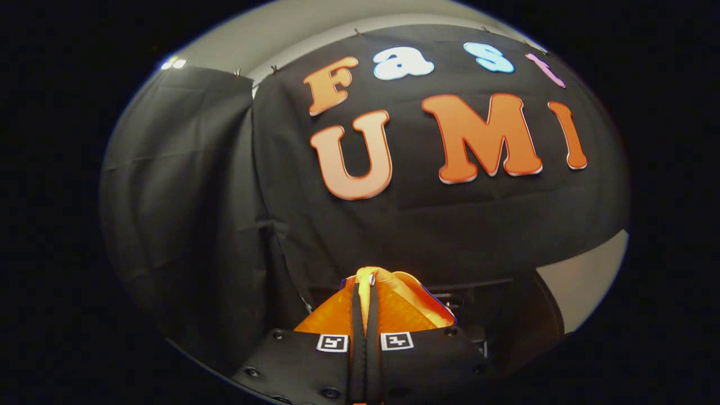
Query: Quick one: depth of the spot at pixel (270, 203)?
(A) 743 mm (B) 385 mm (C) 1436 mm (D) 2772 mm
Result: A
Query: Using depth, how far is the spot at pixel (438, 232) from the spot at pixel (340, 94)?
(A) 156 mm (B) 738 mm (C) 339 mm
Result: B
Query: So how far away from us is the spot at pixel (444, 196) in this picture?
(A) 570 mm (B) 906 mm (C) 1441 mm (D) 2291 mm
Result: A
Query: How far into the scene is the spot at pixel (390, 217), counting from the camera?
(A) 366 mm (B) 662 mm
Result: B
Query: How far is the spot at pixel (340, 94) from where the picture was taken?
(A) 381 mm (B) 233 mm (C) 624 mm
Result: C
Query: What distance is the spot at pixel (223, 216) from the camera at?
(A) 596 mm (B) 908 mm
Result: A
